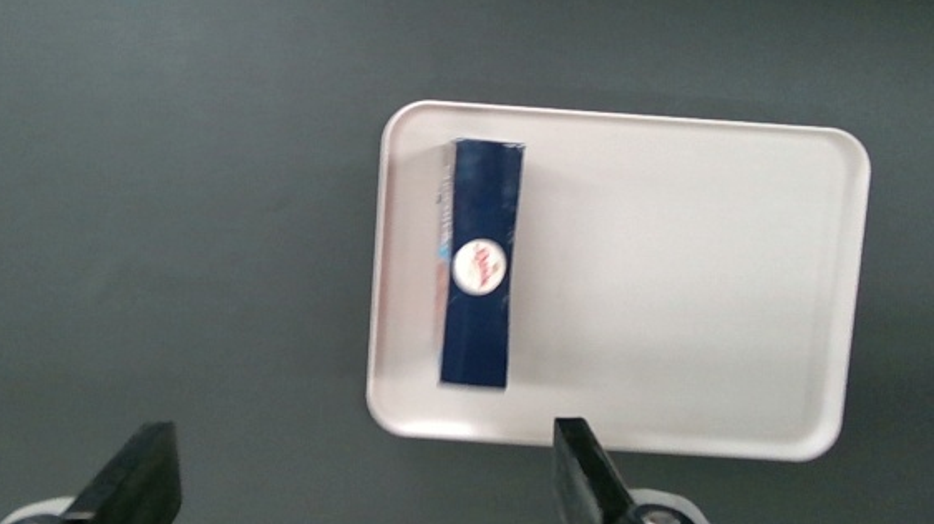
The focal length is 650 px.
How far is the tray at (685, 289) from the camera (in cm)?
49.0
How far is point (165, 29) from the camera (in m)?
0.472
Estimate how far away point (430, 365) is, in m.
0.490
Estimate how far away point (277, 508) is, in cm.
50.3
